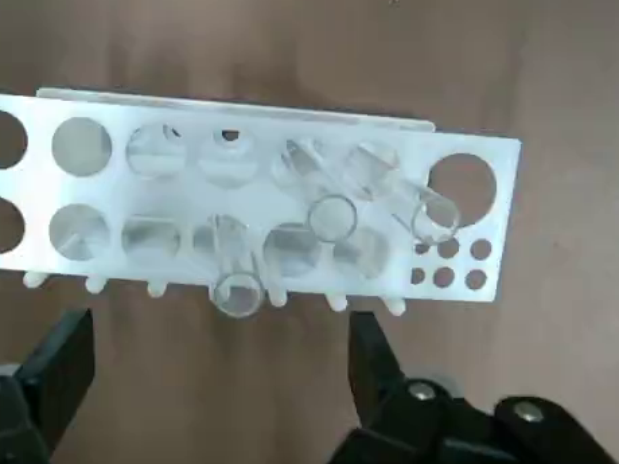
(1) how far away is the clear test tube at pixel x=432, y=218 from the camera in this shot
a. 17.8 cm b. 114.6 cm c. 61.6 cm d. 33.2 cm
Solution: a
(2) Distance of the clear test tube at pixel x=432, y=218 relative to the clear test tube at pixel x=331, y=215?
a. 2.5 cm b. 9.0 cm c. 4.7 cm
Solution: c
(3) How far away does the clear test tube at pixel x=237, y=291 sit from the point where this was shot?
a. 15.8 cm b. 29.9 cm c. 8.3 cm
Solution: a
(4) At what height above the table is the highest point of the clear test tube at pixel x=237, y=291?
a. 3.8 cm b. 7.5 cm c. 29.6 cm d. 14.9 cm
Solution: d
